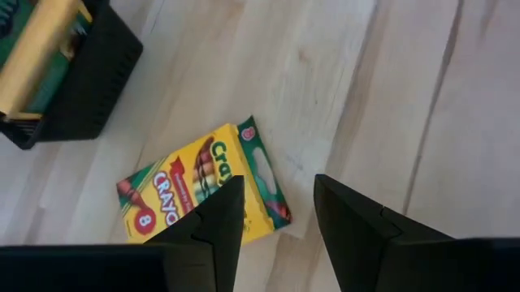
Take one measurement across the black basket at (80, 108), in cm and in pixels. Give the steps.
Real span ~ 9.6 cm
Opposite edges: (41, 140), (123, 22)
Span in the image = sqrt((123 - 41)**2 + (140 - 22)**2) = 144 px
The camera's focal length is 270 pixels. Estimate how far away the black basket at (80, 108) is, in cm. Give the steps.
Distance = focal length * real span / span in the image = 270 * 9.6 / 144 = 18.0 cm
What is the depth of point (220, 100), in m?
0.185
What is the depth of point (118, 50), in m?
0.191
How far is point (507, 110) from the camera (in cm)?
12.9
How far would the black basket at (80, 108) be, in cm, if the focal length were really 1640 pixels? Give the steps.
Distance = focal length * real span / span in the image = 1640 * 9.6 / 144 = 109.3 cm
